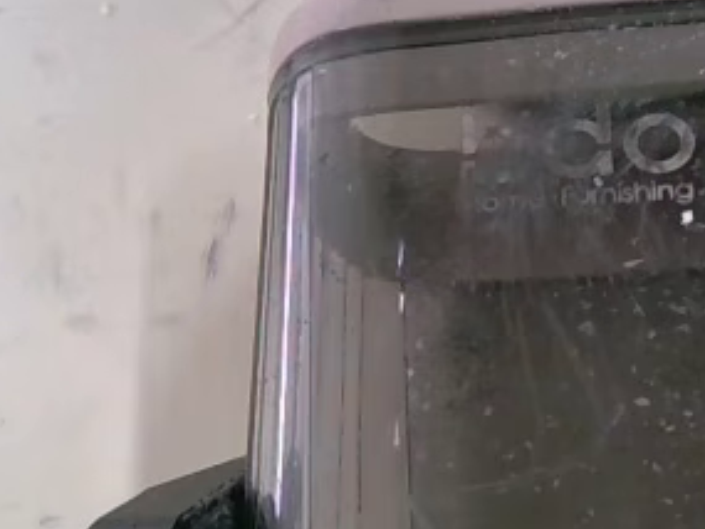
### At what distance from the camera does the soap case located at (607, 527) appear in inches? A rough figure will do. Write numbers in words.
Three inches.

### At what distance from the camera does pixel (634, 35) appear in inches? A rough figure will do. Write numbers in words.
Four inches.

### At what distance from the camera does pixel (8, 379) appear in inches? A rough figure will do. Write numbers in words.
Six inches.

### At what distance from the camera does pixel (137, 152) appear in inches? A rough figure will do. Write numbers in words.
Six inches.

